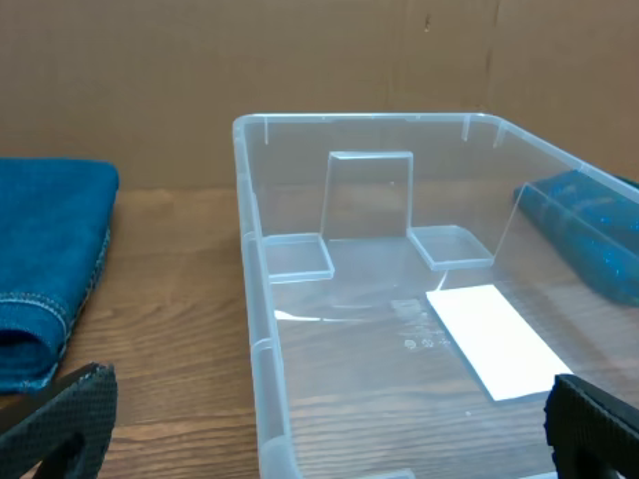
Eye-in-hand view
1. Tell me the distance from the viewpoint to the container at <402, 205>.
48.7 cm
2. Compute the depth of the white label at <515, 364> in camera coordinates.
34.0 cm
3. Tell me the actual length of the white label at <515, 364>.
11.7 cm
